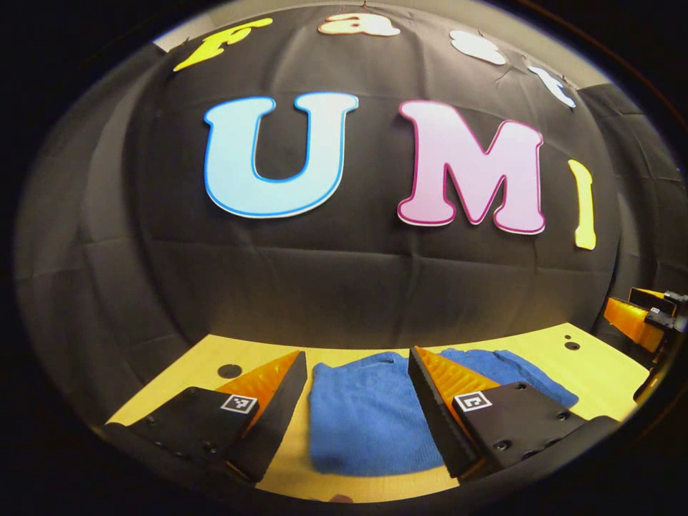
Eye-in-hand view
| the spot at column 279, row 291 range from camera | 46.2 cm |
| measured depth of the spot at column 438, row 218 | 40.0 cm |
| true distance the spot at column 461, row 301 to the spot at column 232, row 150 | 61.0 cm |
| the spot at column 544, row 289 depth | 40.6 cm |
| the spot at column 384, row 307 distance to camera | 45.6 cm |
